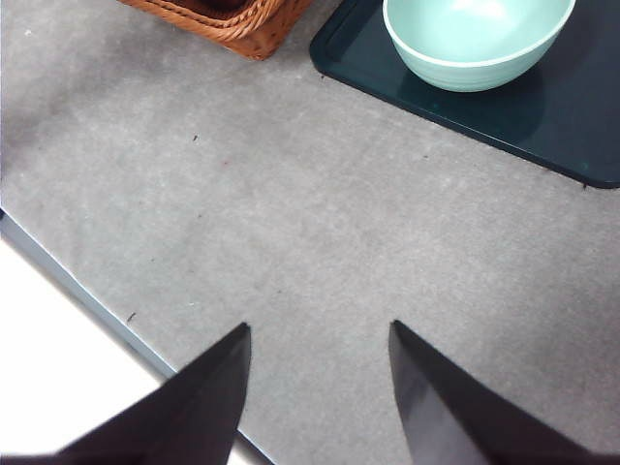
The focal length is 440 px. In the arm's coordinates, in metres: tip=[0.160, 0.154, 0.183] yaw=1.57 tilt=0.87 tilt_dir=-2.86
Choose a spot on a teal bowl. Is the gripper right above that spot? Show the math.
Teal bowl: at (466, 46)
Where the gripper would land: (400, 394)
Error right in the picture ≈ 0.071 m
Error up in the picture ≈ 0.251 m
Picture right, in the arm's axes = (cos(yaw), sin(yaw)) = (cos(1.57), sin(1.57)) = (0.001, 1.000)
Picture up, in the arm's axes = (-sin(yaw), cos(yaw)) = (-1.000, 0.001)
Move = error right × picture right + error up × picture up = 0.071 × (0.001, 1.000) + 0.251 × (-1.000, 0.001) = (-0.251, 0.071) m
Goal = tip + move = (0.160, 0.154) + (-0.251, 0.071) = (-0.091, 0.225) m
Length of the move = √((-0.251)² + 0.071²) = 0.261 m
Lined up (within 0.02 m)? 0.261 ≥ 0.02, so no
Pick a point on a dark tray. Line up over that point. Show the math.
Dark tray: at (554, 116)
Where the gripper would land: (400, 394)
Error right in the picture ≈ 0.119 m
Error up in the picture ≈ 0.176 m
Picture right, in the arm's axes = (cos(yaw), sin(yaw)) = (cos(1.57), sin(1.57)) = (0.001, 1.000)
Picture up, in the arm's axes = (-sin(yaw), cos(yaw)) = (-1.000, 0.001)
Move = error right × picture right + error up × picture up = 0.119 × (0.001, 1.000) + 0.176 × (-1.000, 0.001) = (-0.176, 0.119) m
Goal = tip + move = (0.160, 0.154) + (-0.176, 0.119) = (-0.016, 0.273) m
Length of the move = √((-0.176)² + 0.119²) = 0.212 m
Lined up already (within 0.02 m)? 0.212 ≥ 0.02, so no
